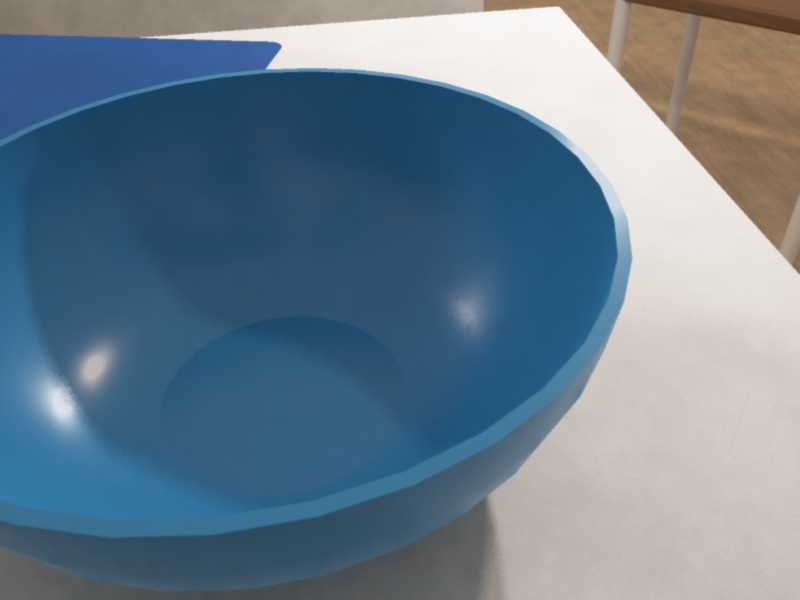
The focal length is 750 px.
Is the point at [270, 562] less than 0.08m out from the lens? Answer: No.
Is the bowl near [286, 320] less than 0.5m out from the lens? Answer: Yes.
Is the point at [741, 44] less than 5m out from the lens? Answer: Yes.
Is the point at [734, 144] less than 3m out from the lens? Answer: Yes.
